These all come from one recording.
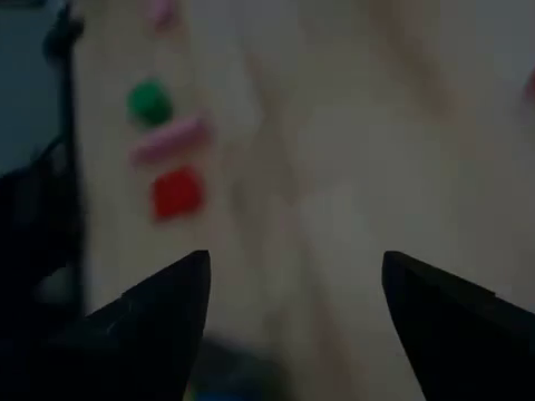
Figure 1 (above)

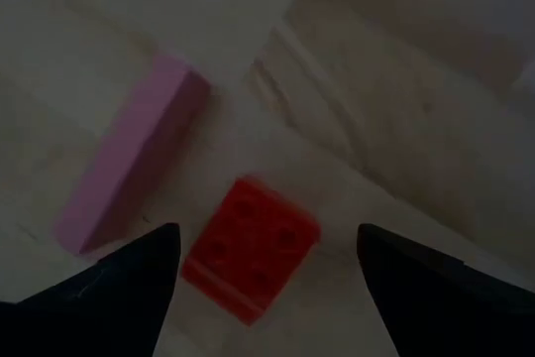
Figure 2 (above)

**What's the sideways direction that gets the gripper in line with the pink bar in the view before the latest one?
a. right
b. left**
b. left

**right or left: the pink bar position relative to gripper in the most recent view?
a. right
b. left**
b. left

